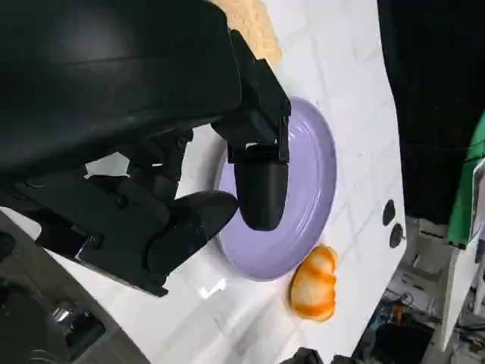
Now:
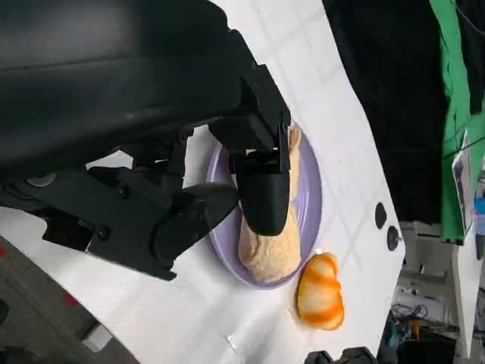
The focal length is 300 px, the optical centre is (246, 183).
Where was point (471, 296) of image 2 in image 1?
[460, 297]
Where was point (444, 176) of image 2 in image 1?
[463, 179]
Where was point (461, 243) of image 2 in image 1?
[464, 248]
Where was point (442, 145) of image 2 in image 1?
[467, 148]
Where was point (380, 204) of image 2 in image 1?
[390, 201]
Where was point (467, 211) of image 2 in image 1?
[478, 219]
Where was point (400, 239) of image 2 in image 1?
[404, 238]
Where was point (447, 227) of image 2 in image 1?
[453, 229]
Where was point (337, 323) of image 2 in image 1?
[326, 316]
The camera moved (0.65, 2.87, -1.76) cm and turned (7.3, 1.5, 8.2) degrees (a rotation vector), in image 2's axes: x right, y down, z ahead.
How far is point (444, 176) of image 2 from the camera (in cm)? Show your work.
In image 1: (463, 179)
Lens distortion: small
With the camera's turn undone = (463, 179) rotated by (-7.3, -1.5, -8.2) degrees = (451, 187)
Parallax in y = 187 - 176 = 11 px
Pixels from centre = 187 - 183 = 4 px
Depth = (focal length * move down - pixels from centre * move ahead) / parallax = (300 * 2.87 - 4 * (-1.76)) / 11 = (861 - (-7.04)) / 11 = 868.04 / 11 = 78.9 cm
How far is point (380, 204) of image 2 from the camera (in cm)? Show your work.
In image 1: (390, 201)
Lens distortion: small
With the camera's turn undone = (390, 201) rotated by (-7.3, -1.5, -8.2) degrees = (386, 219)
Parallax in y = 219 - 204 = 15 px
Pixels from centre = 219 - 183 = 36 px
Depth = (focal length * move down - pixels from centre * move ahead) / parallax = (300 * 2.87 - 36 * (-1.76)) / 15 = (861 - (-63.36)) / 15 = 924.36 / 15 = 61.6 cm
